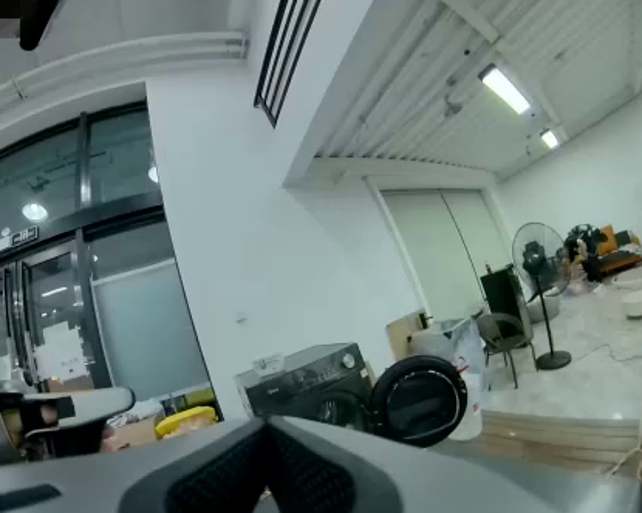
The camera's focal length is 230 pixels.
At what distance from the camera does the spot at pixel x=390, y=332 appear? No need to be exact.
89 in

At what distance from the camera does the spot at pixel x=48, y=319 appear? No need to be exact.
47 in

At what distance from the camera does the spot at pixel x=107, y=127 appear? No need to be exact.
88 in

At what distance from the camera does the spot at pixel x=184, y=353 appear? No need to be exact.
66 in

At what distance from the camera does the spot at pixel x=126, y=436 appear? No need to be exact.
35 in

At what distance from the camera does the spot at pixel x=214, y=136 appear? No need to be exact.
89 in

